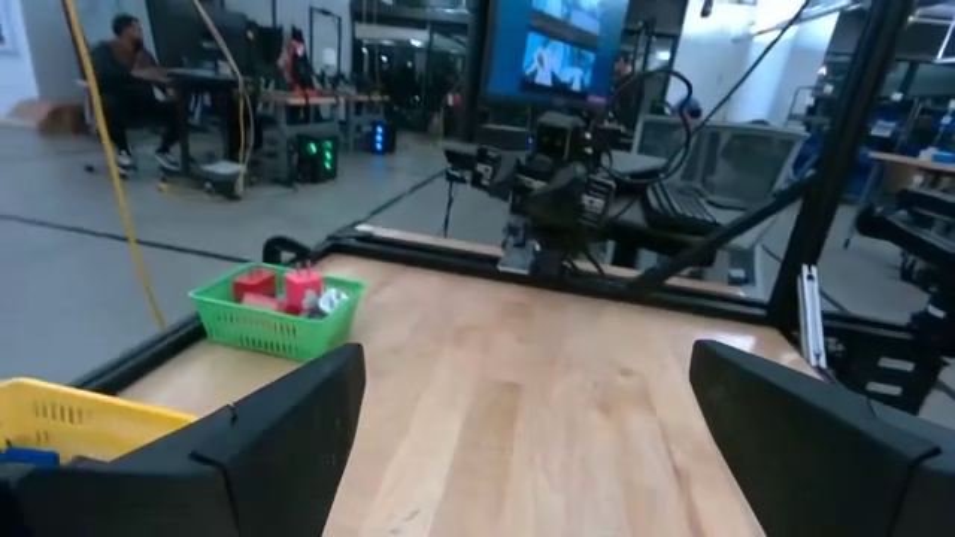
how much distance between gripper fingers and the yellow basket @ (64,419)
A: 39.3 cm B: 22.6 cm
A
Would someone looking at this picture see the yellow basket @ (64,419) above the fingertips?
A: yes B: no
B
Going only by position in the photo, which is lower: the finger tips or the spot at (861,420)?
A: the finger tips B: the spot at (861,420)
B
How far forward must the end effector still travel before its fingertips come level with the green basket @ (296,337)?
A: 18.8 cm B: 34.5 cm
B
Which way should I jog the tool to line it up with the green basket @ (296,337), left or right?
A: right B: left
B
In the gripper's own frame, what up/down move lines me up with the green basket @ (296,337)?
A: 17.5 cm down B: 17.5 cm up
A
